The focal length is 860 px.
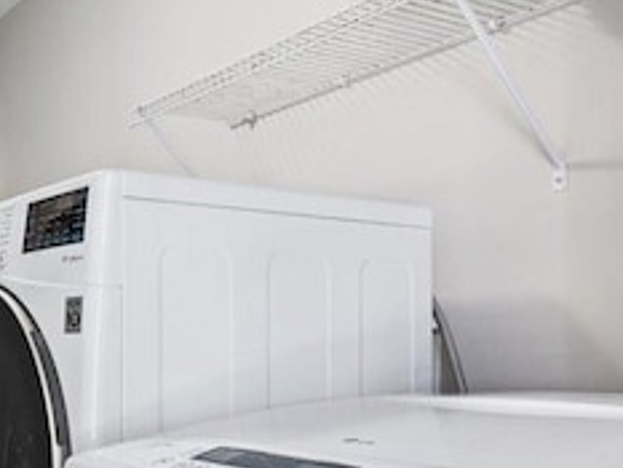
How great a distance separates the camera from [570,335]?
1591 mm

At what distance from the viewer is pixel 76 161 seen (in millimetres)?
2928

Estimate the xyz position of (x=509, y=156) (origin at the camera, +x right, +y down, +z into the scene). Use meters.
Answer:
(0.33, -0.13, 1.71)

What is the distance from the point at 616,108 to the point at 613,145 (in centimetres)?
6

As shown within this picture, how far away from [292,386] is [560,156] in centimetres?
62

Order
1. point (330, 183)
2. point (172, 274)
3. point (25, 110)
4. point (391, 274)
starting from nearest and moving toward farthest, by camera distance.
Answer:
point (172, 274), point (391, 274), point (330, 183), point (25, 110)

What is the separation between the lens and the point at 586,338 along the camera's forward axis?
157cm

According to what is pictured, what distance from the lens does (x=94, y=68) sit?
288 cm

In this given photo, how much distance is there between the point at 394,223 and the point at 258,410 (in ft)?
1.46

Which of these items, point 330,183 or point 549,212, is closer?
point 549,212

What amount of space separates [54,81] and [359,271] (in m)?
1.99

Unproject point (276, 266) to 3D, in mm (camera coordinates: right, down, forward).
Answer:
(-58, 51, 1365)

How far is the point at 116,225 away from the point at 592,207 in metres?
0.82

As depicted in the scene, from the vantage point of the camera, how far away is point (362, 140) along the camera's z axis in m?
1.98

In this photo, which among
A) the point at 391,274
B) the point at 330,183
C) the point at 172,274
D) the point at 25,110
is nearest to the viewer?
the point at 172,274

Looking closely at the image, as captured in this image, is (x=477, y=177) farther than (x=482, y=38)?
Yes

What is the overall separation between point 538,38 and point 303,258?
0.60 meters

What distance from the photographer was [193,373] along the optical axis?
1236mm

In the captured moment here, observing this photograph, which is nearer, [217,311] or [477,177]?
[217,311]

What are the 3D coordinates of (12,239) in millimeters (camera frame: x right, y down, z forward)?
(-477, 3, 1334)

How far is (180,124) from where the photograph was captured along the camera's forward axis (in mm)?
2465

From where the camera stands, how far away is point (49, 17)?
3.17 metres

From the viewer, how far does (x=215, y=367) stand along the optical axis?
4.14 ft
